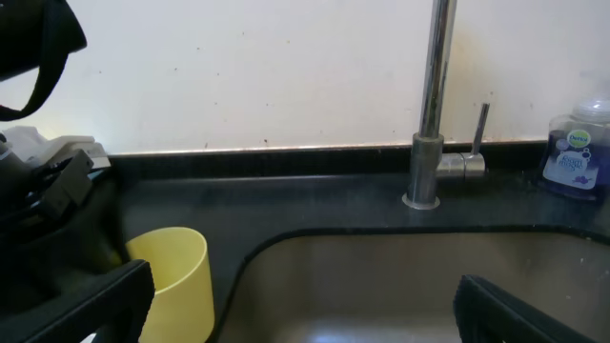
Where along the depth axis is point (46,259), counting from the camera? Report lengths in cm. Close to 16.9 centimeters.
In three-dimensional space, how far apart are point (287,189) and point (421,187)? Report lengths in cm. It's about 19.2 centimeters.
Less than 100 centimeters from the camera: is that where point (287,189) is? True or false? True.
